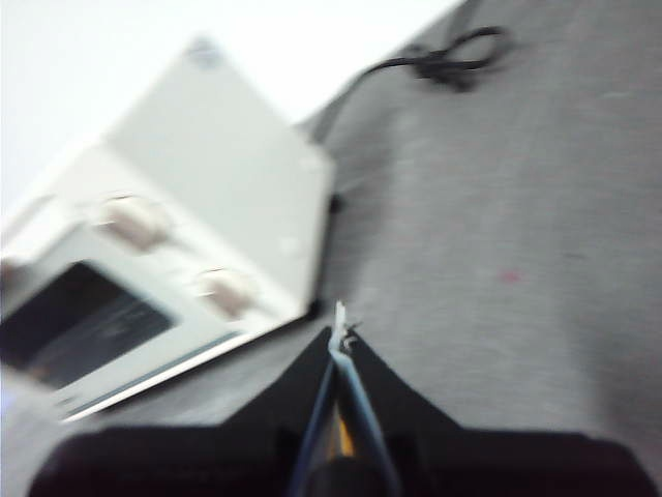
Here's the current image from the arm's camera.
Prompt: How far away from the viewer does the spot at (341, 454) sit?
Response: Depth: 129 millimeters.

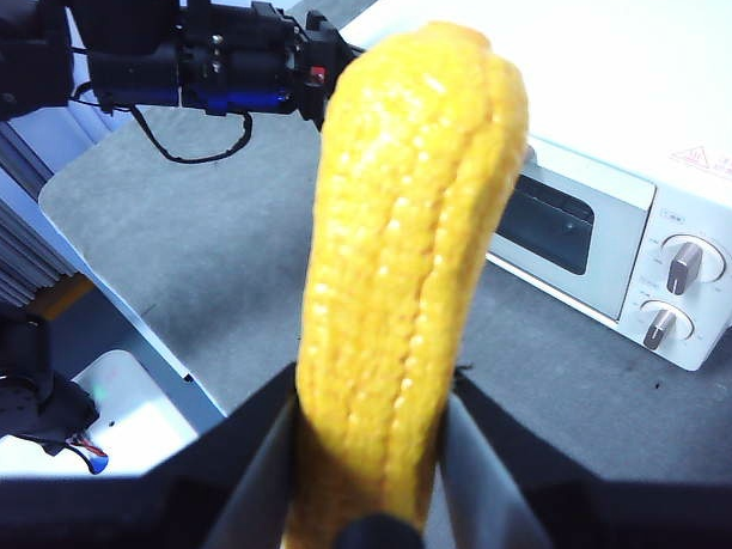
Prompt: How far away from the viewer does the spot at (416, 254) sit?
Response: Depth: 89 millimeters.

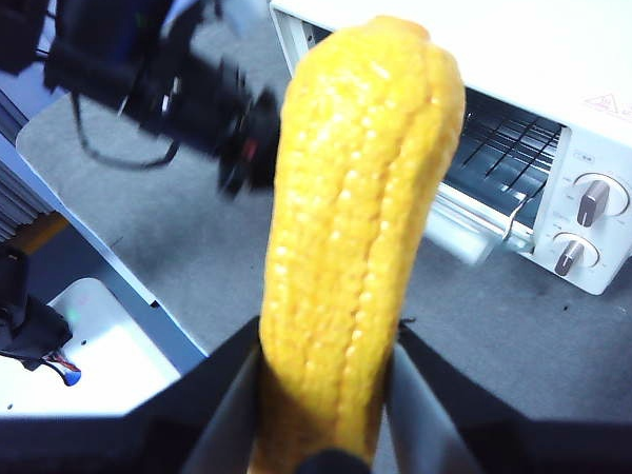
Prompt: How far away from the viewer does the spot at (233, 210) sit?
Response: Depth: 585 millimeters.

